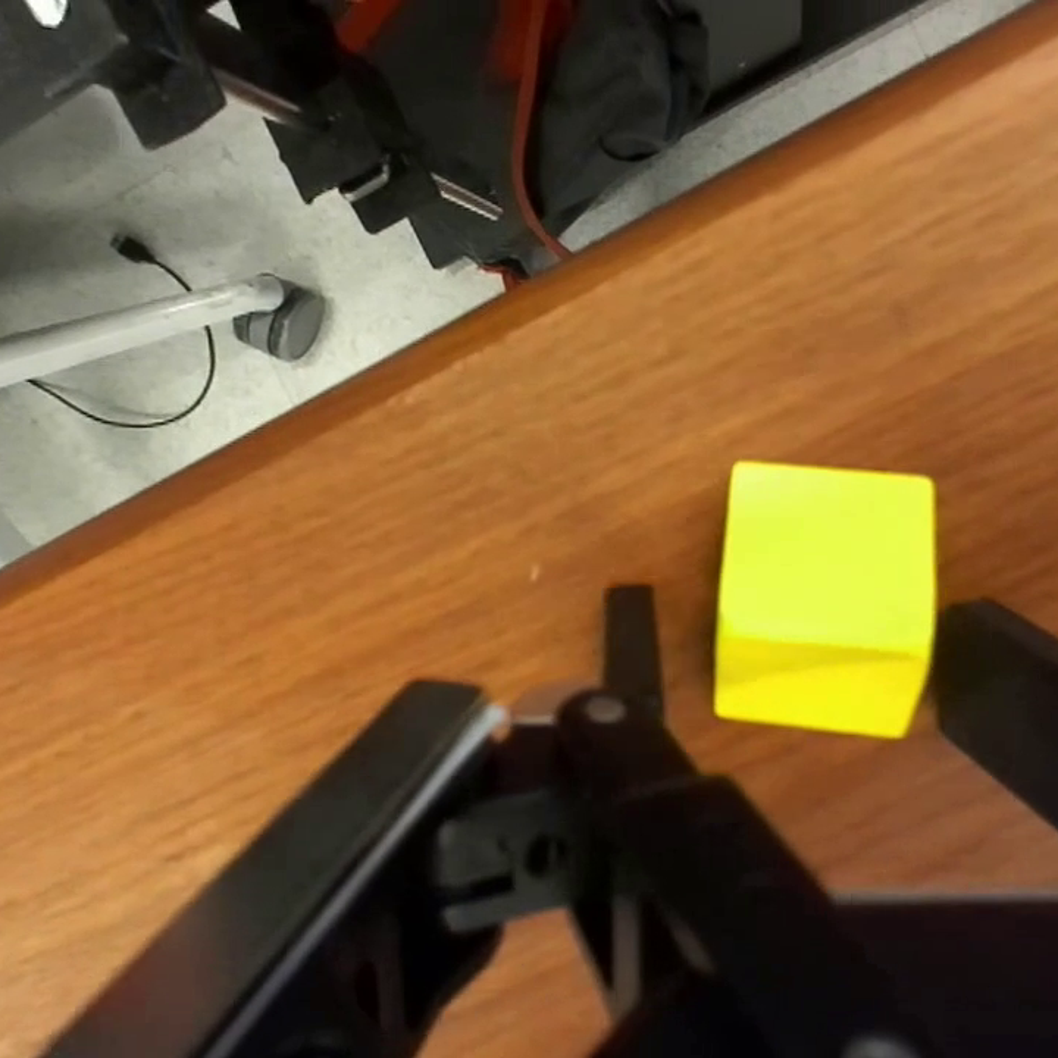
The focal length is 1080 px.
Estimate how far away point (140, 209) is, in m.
0.949
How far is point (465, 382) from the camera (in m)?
0.168
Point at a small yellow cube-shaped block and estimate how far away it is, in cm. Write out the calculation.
Position in the image: (825, 582)
Opposite edges: (816, 728), (837, 469)
Apparent span = sqrt((837 - 816)^2 + (728 - 469)^2) = 260 px
Physical span: about 3.9 cm
Distance = focal length * physical span / apparent span = 1080 * 3.9 / 260 = 16.2 cm
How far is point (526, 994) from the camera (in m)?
0.185
